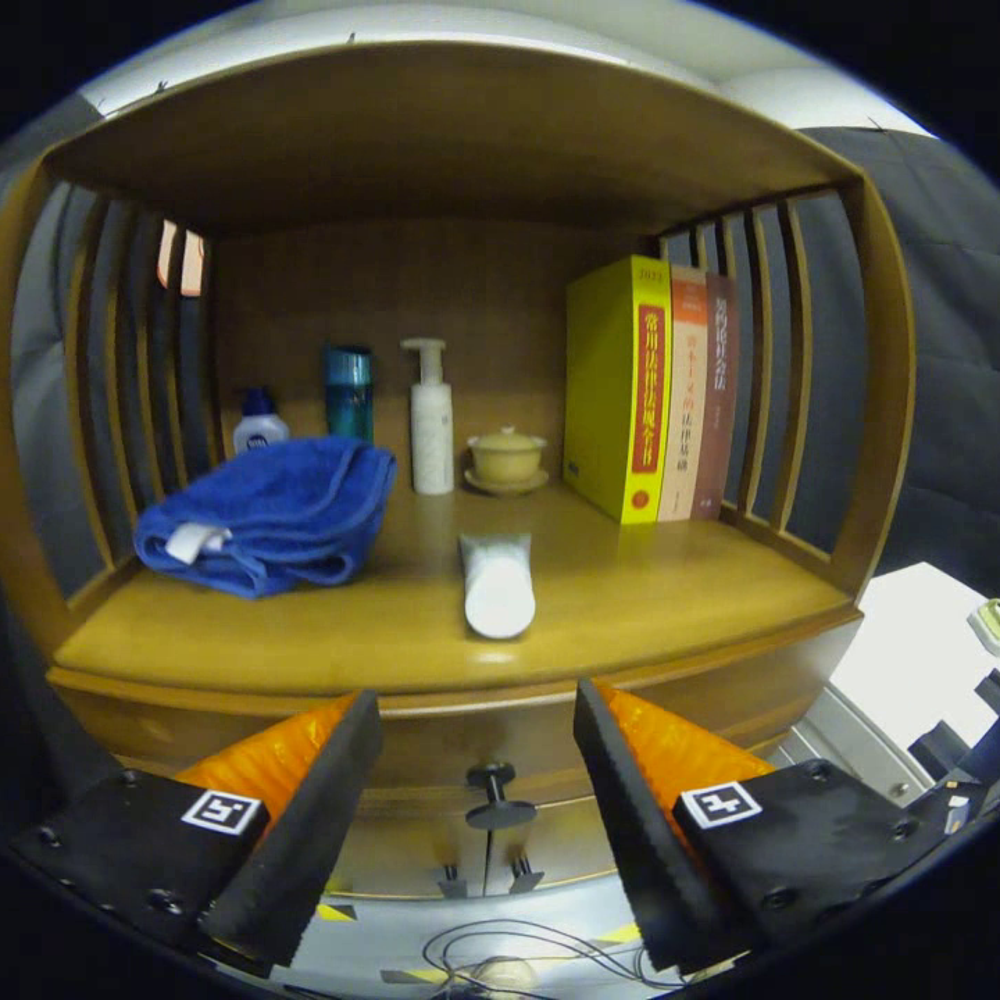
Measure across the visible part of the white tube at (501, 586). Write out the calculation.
Physical size ≈ 3.9 cm
Edge pixels: (464, 589), (532, 584)
Apparent size = √((532 − 464)² + (589 − 584)²) = 68 px
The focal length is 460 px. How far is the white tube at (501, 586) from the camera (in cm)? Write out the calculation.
Distance = focal length × physical size ÷ apparent size = 460 × 3.9 ÷ 68 = 26.4 cm
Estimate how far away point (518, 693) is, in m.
0.204
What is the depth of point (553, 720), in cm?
20.3
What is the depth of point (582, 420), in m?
0.467
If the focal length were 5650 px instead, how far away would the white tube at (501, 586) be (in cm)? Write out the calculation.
Distance = focal length × physical size ÷ apparent size = 5650 × 3.9 ÷ 68 = 324.0 cm
